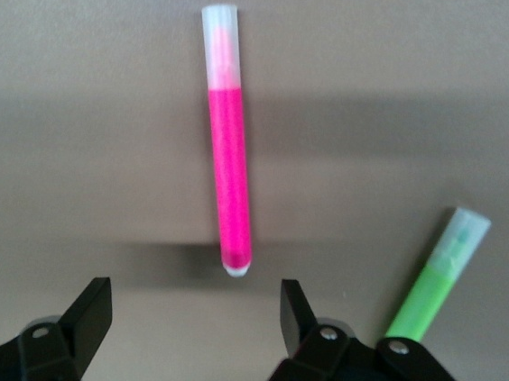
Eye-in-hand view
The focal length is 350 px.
Prompt: Once the image is turned upside down by a half-turn rotation, is the pink pen at <218, 18> on the left or right of the green pen at <467, 227>?
Response: right

Prompt: Keeping the green pen at <467, 227> visible while masking the pink pen at <218, 18>, from which side of the image should a card slide in: right or left?
Response: left

